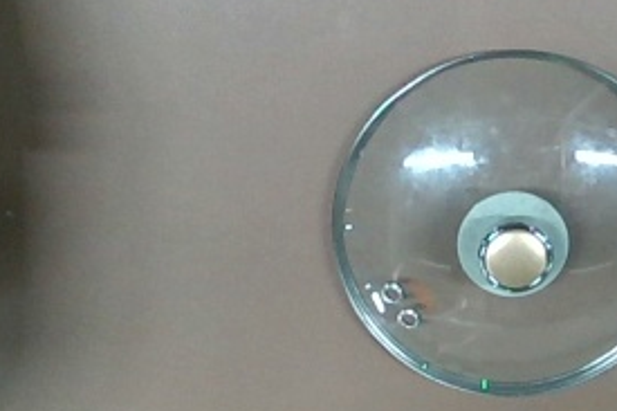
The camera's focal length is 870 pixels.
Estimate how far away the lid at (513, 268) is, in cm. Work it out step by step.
True size ≈ 23.9 cm
Opposite edges: (513, 50), (513, 394)
Size in the image = 394 - 50 = 344 px
Depth = focal length * true size / size in the image = 870 * 23.9 / 344 = 60.4 cm
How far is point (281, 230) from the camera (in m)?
0.598
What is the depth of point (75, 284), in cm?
61.1
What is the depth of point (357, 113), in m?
0.579
